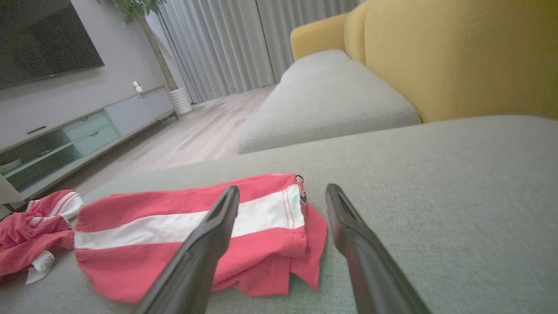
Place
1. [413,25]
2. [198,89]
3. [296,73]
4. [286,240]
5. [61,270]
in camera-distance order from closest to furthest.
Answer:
[286,240]
[61,270]
[413,25]
[296,73]
[198,89]

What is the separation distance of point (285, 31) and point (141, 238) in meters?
3.79

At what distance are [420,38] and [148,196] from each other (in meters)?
0.74

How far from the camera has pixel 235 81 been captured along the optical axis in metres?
3.77

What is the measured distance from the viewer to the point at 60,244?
0.32 m

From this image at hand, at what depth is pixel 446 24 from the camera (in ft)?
1.46

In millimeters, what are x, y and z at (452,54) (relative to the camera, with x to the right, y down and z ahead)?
(376, -261, 449)

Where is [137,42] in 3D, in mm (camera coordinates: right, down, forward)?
(-2007, -1881, 2969)

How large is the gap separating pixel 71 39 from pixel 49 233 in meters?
2.82

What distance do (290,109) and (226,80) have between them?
3528 mm

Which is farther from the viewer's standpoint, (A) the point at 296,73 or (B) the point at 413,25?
(A) the point at 296,73

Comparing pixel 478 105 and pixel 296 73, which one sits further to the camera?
pixel 296 73

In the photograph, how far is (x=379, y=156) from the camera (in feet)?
1.07

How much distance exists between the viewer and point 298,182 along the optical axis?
0.748 feet

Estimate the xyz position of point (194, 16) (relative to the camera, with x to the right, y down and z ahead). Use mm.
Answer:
(-1337, -2487, 3305)

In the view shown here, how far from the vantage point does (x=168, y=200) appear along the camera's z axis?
0.27m

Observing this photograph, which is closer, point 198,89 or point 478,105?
point 478,105

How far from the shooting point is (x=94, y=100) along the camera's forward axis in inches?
91.51

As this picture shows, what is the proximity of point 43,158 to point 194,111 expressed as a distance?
200.5 cm

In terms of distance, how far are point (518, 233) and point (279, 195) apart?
8.50 inches

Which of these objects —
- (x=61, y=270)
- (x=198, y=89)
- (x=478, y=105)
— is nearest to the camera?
(x=61, y=270)

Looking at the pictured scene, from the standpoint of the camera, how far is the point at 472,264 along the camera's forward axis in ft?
0.55

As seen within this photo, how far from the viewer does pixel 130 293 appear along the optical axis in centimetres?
20.9
